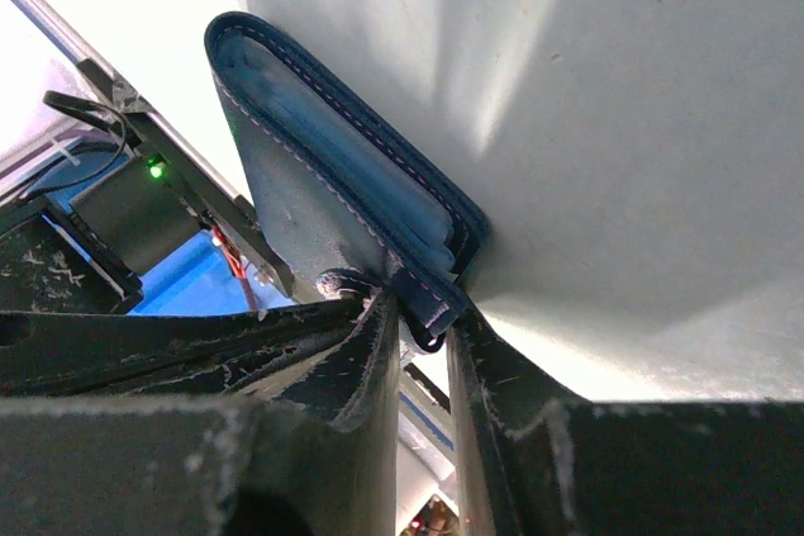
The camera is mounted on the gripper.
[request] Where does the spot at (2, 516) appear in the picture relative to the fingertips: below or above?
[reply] In the picture, the spot at (2, 516) is below the fingertips.
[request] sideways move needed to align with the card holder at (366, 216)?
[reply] To line the gripper up with the card holder at (366, 216), it needs to move 1.2 centimeters left.
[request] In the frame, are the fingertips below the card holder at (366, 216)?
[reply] Yes.
